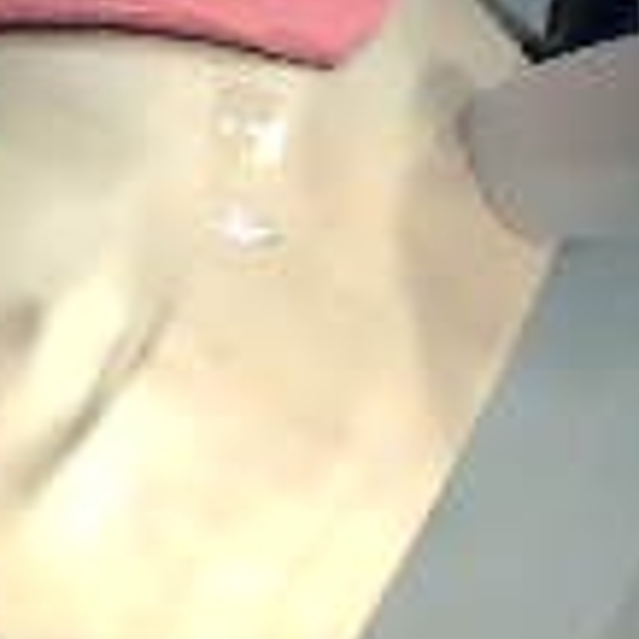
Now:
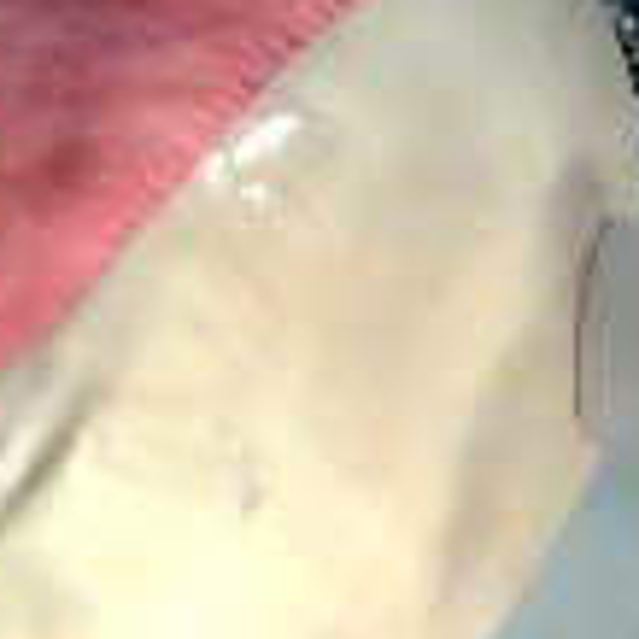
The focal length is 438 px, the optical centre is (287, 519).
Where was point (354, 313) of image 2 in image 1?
[304, 162]
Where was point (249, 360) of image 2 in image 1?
[260, 184]
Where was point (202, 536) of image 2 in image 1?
[256, 257]
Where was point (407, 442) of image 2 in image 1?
[354, 219]
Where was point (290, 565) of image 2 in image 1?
[304, 278]
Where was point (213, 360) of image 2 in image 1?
[246, 185]
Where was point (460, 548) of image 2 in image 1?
[424, 291]
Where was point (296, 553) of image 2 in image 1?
[306, 272]
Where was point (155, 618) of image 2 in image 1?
[240, 297]
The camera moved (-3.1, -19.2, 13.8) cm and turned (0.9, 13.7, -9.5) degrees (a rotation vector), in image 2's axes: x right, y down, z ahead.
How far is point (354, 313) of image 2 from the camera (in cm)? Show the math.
Match in image 1: (304, 162)
Lens distortion: too large to triangulate
Depth ≈ 13.4 cm
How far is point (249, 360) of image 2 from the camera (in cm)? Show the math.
Match in image 1: (260, 184)
Lens distortion: too large to triangulate
Depth ≈ 12.1 cm
